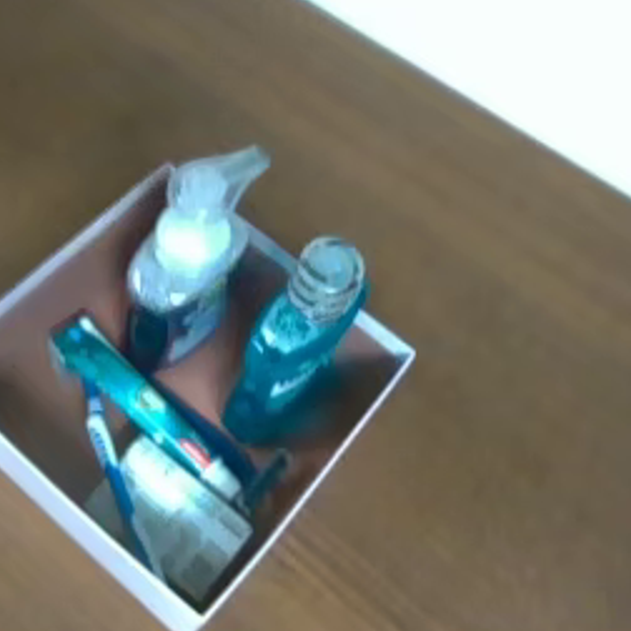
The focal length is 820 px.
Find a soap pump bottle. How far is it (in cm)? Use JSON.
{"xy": [184, 259], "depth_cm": 44.9}
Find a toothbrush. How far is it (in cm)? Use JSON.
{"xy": [91, 391], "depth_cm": 51.0}
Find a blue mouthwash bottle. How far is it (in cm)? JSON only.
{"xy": [306, 321], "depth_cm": 41.1}
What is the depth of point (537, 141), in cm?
69.6
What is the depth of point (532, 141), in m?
0.695
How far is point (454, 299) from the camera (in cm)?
60.1
